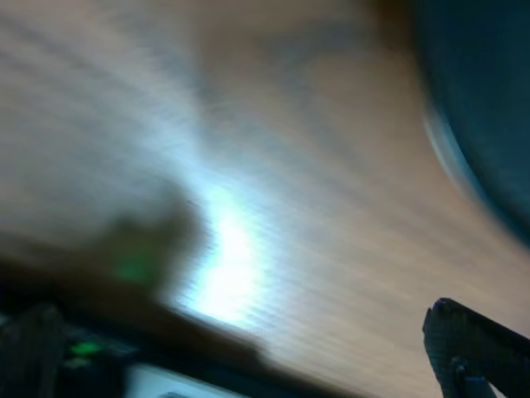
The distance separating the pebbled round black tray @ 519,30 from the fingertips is 18.0cm.
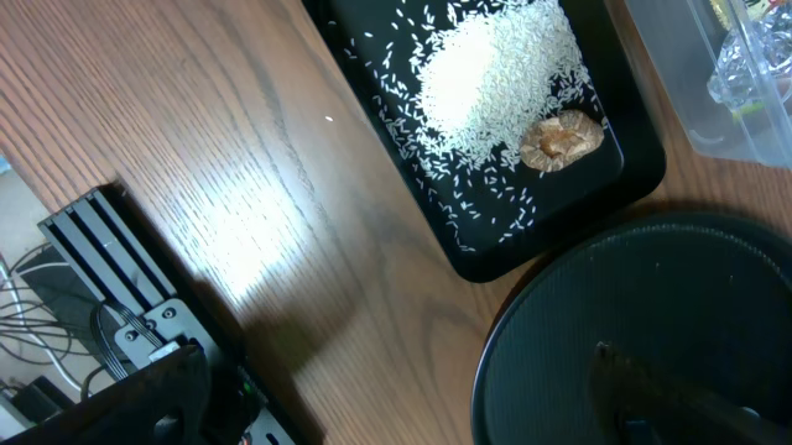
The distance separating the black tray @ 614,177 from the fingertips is 32.3cm.
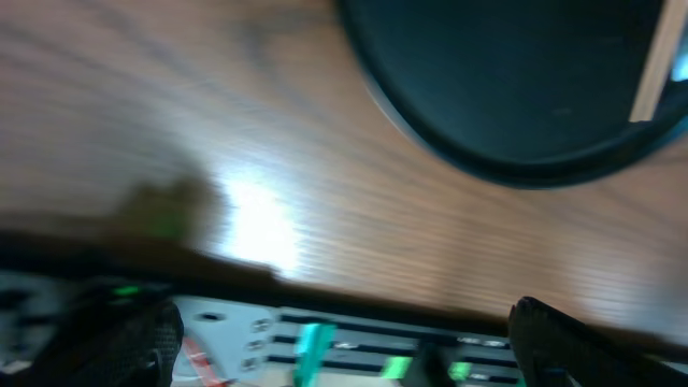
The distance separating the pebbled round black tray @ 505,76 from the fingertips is 22.2cm.
